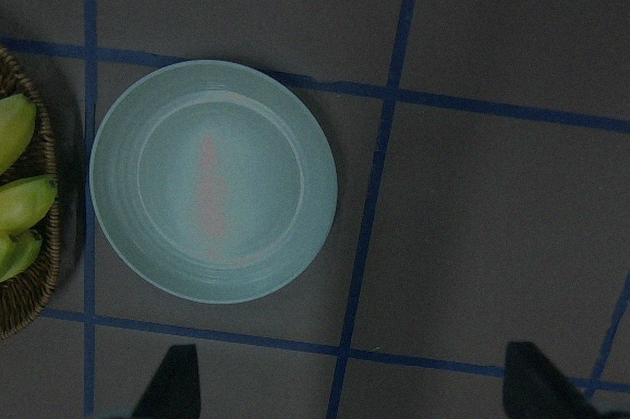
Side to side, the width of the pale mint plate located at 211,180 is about 19.6 cm.
